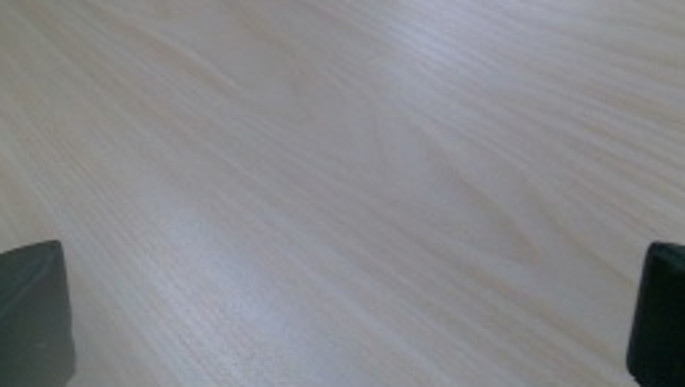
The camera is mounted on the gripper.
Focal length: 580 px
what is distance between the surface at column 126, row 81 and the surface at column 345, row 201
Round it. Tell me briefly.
About 12 centimetres apart.
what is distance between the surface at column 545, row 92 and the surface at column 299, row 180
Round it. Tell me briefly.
About 10 centimetres apart.
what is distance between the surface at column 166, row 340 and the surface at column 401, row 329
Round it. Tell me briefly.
About 7 centimetres apart.
